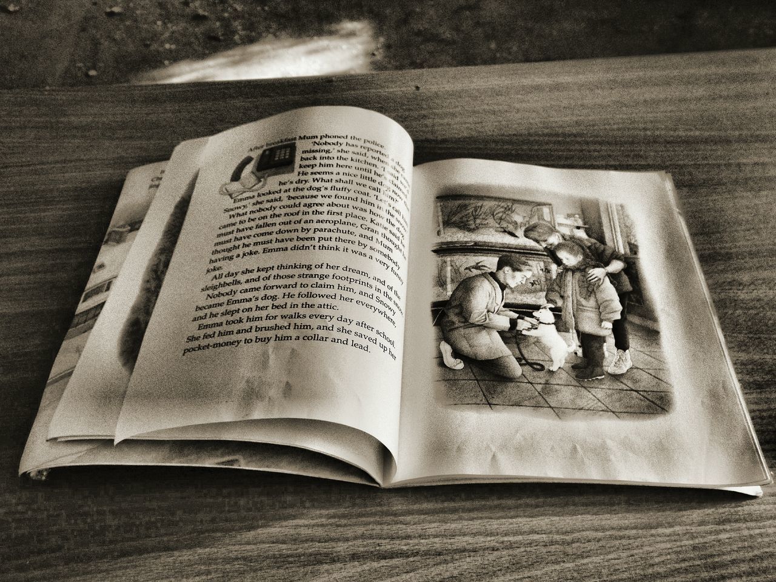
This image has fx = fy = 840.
Edge to edge, the book page at (604, 318) spans 14.4 cm.
In camera coordinates, the left page at (283, 282) has a depth of 31.7 cm.
The estimated depth of the book page at (604, 318) from the camera is 33.1 cm.
